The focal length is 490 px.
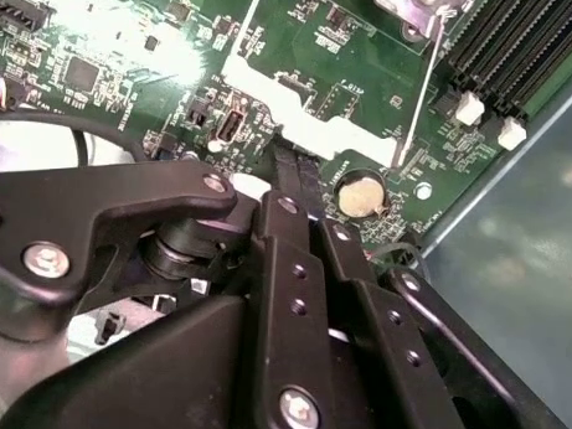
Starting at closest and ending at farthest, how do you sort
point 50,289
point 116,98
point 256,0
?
point 50,289 < point 256,0 < point 116,98

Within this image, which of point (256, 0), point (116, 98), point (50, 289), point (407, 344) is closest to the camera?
point (50, 289)

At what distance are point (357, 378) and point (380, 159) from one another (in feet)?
0.271

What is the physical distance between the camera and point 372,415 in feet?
0.263

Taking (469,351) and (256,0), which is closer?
(469,351)

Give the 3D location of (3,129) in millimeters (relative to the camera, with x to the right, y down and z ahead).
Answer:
(-124, -37, 205)

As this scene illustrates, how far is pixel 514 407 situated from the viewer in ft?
0.314

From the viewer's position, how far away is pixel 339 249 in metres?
0.120

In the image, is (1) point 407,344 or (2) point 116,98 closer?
(1) point 407,344

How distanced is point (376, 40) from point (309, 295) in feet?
0.408

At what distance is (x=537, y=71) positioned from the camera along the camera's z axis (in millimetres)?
186

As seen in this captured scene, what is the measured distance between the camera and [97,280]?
0.308 ft

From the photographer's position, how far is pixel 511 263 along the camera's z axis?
188 millimetres

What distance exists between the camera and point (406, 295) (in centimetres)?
11.6

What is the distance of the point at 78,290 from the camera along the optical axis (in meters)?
0.068

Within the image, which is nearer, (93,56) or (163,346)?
(163,346)

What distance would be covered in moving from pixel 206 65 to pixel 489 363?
137 millimetres

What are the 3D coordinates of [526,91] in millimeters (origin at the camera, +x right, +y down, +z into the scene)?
(89, -46, 190)

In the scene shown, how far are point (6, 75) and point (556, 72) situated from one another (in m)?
0.207

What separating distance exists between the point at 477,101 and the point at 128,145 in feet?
0.420

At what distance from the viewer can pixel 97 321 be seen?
143 mm

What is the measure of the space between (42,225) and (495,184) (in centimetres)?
18.3

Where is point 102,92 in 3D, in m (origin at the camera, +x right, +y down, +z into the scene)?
(-0.072, -0.048, 0.186)
